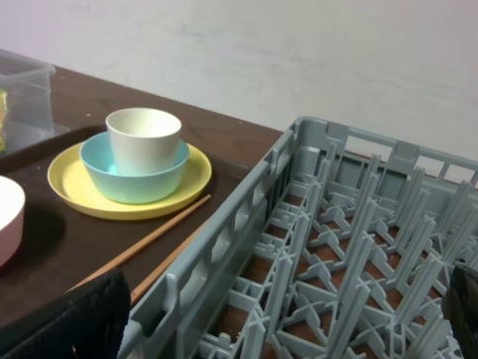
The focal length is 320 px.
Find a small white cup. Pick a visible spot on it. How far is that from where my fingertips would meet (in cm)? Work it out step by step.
Where the fingertips would meet: at (281, 297), depth ≈ 9.5 cm
Small white cup: at (152, 158), depth ≈ 34.3 cm
Ahead = object depth - fingertip depth = 34.3 - 9.5 = 24.8 cm
Right of the fingertips ≈ -13.7 cm
Down from the fingertips ≈ -5.6 cm
Straight-line distance = √(ahead² + right² + down²) = √(24.8² + (-13.7)² + (-5.6)²) = 28.9 cm
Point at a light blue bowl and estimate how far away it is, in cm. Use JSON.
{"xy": [146, 188], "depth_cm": 35.1}
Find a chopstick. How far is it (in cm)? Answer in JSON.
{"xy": [121, 258], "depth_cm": 29.6}
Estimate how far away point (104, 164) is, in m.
0.376
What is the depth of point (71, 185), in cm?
36.8
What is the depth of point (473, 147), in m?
0.537
